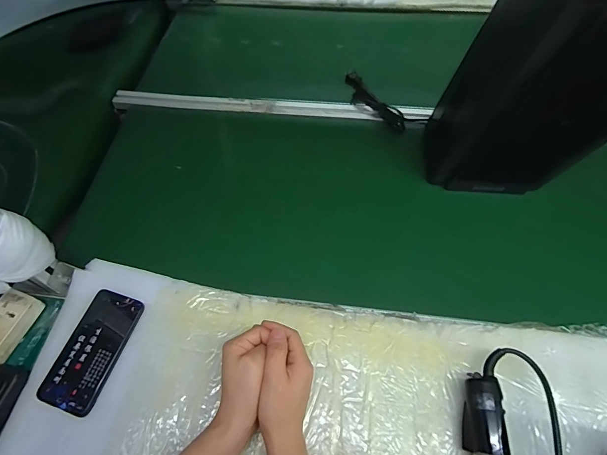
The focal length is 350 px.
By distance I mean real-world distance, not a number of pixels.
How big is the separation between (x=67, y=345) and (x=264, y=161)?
508 millimetres

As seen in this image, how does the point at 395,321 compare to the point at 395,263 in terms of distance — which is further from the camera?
the point at 395,263

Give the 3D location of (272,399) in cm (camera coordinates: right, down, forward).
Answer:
(-3.4, 18.5, 37.9)

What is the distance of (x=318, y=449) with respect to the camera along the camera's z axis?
42.7 centimetres

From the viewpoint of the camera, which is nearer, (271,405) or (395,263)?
(271,405)

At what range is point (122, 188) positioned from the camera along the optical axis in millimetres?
641

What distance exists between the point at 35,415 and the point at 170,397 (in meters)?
0.175

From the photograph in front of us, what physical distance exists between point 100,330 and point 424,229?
2.143 feet

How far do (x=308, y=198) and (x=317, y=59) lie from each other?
33.4 cm

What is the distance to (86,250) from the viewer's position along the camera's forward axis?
0.618m

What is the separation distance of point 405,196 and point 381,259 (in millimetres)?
151

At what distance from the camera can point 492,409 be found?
42.7cm

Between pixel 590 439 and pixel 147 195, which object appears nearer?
pixel 590 439

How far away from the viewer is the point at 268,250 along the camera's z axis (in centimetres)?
84.3

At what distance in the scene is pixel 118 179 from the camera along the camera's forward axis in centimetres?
64.7

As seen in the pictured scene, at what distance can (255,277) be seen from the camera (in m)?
0.839

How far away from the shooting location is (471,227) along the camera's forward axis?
2.475 ft

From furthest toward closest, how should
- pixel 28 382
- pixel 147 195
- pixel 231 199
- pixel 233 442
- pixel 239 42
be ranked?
pixel 239 42 → pixel 231 199 → pixel 147 195 → pixel 28 382 → pixel 233 442

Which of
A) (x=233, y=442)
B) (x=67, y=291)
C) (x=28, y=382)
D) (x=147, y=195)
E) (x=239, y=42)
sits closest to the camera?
(x=233, y=442)

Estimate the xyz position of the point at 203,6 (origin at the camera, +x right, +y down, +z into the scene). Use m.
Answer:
(-0.288, -0.637, 0.991)

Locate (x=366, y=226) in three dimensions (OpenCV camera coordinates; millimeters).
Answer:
(143, -3, 838)

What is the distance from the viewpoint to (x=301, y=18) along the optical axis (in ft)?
3.092

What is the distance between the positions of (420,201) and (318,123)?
0.918ft
